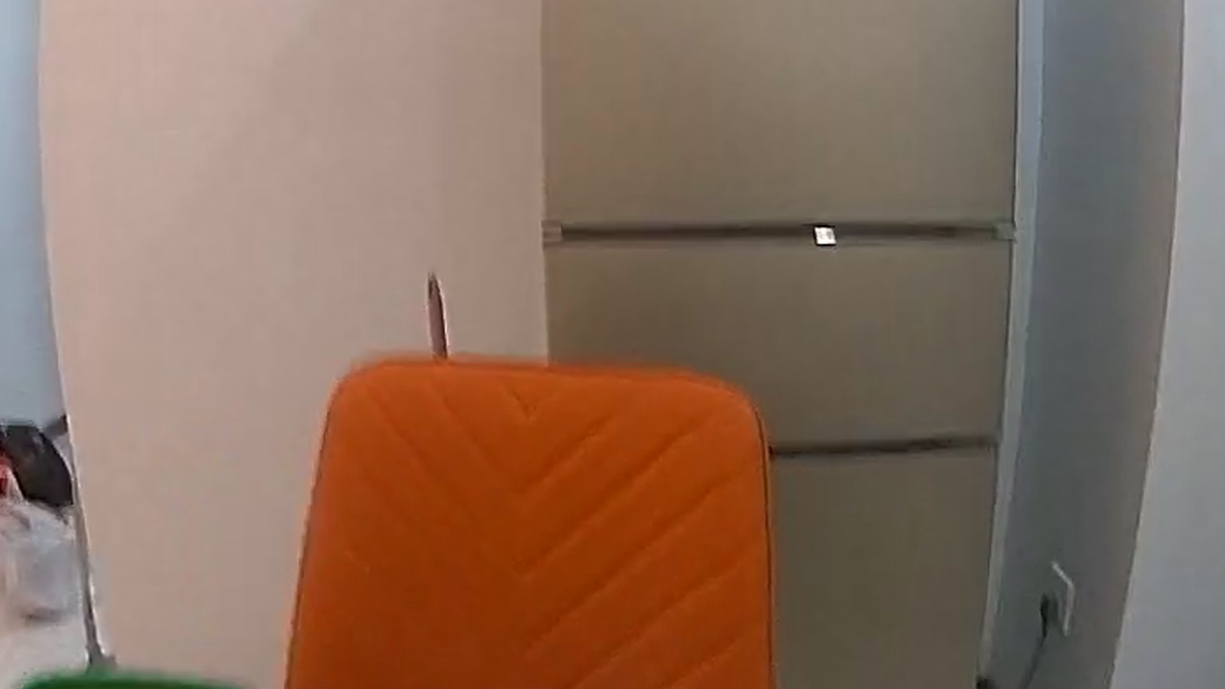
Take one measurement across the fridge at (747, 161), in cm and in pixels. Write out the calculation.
True size ~ 50.4 cm
Edges: (546, 161), (1015, 161)
Apparent size = 1015 - 546 = 469 px
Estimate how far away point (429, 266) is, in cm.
152.1
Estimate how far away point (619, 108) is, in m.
1.009
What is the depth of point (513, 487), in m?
0.711
